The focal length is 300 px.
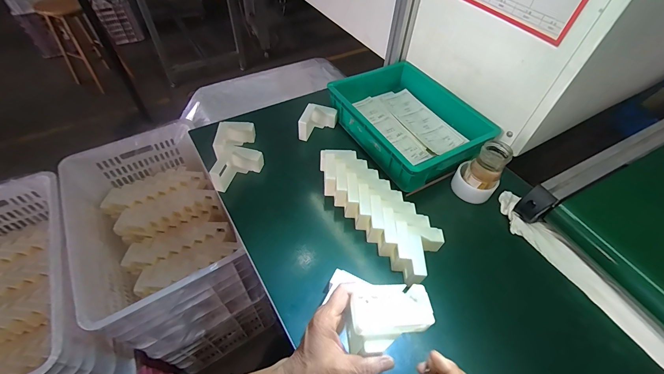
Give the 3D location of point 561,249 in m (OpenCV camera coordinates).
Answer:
(0.428, 0.117, 0.559)

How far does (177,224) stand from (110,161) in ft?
0.856

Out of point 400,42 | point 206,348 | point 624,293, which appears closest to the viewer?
point 624,293

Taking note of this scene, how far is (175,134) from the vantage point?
956 mm

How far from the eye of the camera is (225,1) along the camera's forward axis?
191.2 centimetres

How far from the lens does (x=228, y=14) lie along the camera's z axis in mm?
1978

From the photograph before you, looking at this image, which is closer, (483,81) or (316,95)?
(483,81)

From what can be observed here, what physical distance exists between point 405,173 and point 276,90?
2.274 ft

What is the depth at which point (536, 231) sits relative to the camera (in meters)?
0.582

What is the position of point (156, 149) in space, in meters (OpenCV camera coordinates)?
(-0.556, -0.119, 0.950)

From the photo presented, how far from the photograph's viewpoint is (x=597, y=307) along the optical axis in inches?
19.75

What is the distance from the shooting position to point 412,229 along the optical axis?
1.713 ft

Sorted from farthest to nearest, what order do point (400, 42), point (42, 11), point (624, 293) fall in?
point (42, 11), point (400, 42), point (624, 293)

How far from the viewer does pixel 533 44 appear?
1.814ft

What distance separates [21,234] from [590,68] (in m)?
1.371

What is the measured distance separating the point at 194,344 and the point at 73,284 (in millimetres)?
386

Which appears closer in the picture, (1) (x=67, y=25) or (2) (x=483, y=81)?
(2) (x=483, y=81)

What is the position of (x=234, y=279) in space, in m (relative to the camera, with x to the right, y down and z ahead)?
(-0.242, 0.231, 0.747)

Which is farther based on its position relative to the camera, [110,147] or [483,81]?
[110,147]

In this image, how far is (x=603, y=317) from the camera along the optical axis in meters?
0.493

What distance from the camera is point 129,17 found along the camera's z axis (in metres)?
2.160

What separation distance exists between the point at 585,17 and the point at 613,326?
49.6 cm

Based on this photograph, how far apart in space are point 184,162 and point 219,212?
0.218 metres
